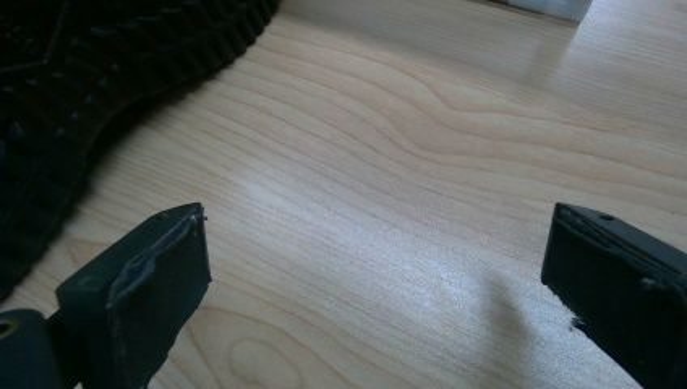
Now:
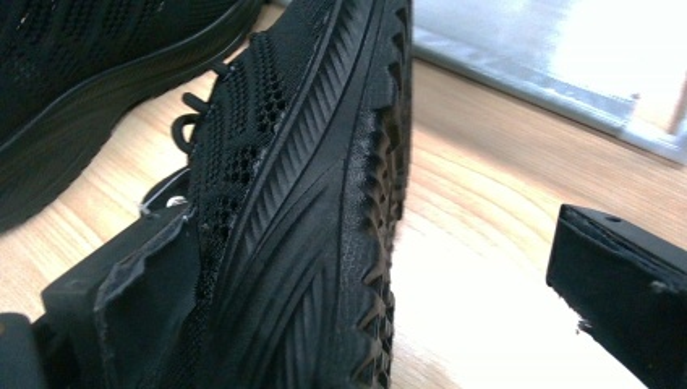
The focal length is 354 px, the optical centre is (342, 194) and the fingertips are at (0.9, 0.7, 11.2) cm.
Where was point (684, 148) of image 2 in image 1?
[574, 1]
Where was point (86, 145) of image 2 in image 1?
out of view
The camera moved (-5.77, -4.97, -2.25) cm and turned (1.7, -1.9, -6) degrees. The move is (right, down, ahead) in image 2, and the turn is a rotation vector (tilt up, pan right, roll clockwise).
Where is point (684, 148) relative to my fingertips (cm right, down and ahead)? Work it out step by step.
Match in image 1: (574, 1)
Lens distortion: small
With the camera's turn undone = (574, 1) rotated by (-1.7, 1.9, 6) degrees = (606, 36)
Parallax in y = 36 − 148 = -112 px
Pixels from centre = 36 − 194 = -158 px
Depth = (focal length × move down − pixels from centre × move ahead) ÷ parallax = (354 × (-4.97) − (-158) × (-2.25)) ÷ (-112) = (-1759.38 − 355.5) ÷ (-112) = -2114.88 ÷ (-112) = 18.9 cm
Right of the camera = (x − centre x) × depth ÷ focal length = (684 − 342) × 18.9 ÷ 354 = 18.3 cm
Down from the camera = (y − centre y) × depth ÷ focal length = (148 − 194) × 18.9 ÷ 354 = -2.5 cm
Offset = (right, down, depth) − fingertips = (18.3, -2.5, 18.9) − (0.9, 0.7, 11.2) = (17.4, -3.2, 7.7) cm
Is that point where the fingertips would close? no
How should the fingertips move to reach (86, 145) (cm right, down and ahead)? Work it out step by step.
Match in image 1: out of view, so can't triangulate
Depth ≈ 20.7 cm
Right of the camera ≈ -15.2 cm
Down from the camera ≈ -2.9 cm
Offset = (right, down, depth) − fingertips = (-15.2, -2.9, 20.7) − (0.9, 0.7, 11.2) = (-16.1, -3.6, 9.5) cm
Is that point where the fingertips would close? no
